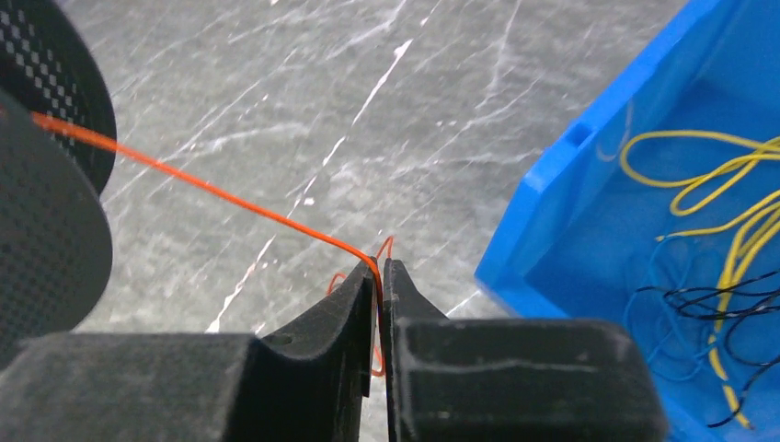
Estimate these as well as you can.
> Which is closer, the dark grey two-disc spool at (55, 234) or the blue bin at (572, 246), to the gripper fingertips?
The dark grey two-disc spool
